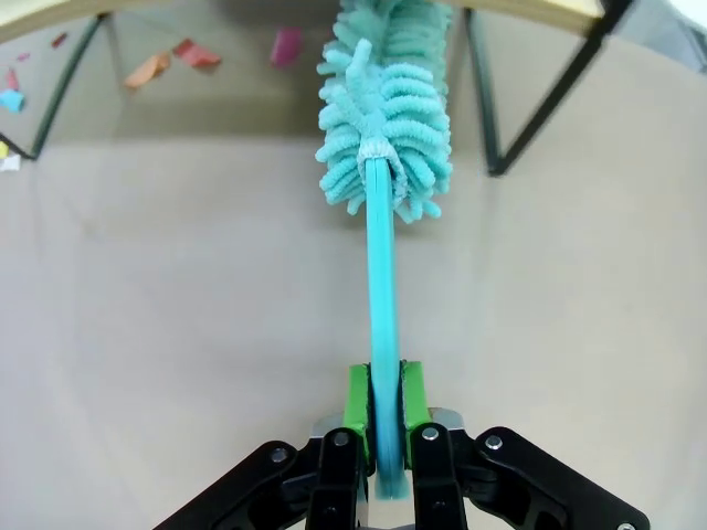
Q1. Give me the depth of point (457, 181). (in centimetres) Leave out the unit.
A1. 27.8

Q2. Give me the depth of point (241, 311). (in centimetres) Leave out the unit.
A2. 25.0

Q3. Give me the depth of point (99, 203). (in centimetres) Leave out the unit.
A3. 26.2

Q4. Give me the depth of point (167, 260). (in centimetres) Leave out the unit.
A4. 25.5

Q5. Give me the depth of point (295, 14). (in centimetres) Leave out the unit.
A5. 31.3

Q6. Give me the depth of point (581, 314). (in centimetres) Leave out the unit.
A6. 26.0

